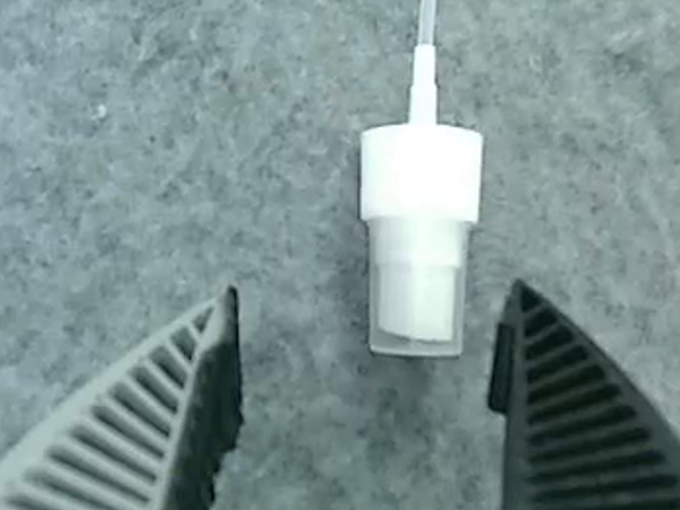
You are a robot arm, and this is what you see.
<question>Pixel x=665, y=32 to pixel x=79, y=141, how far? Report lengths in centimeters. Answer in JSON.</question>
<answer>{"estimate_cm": 15.8}</answer>
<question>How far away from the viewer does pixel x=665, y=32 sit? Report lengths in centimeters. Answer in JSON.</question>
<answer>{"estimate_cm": 23.4}</answer>
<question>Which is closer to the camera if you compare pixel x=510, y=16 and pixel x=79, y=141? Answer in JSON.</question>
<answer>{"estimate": "pixel x=79, y=141"}</answer>
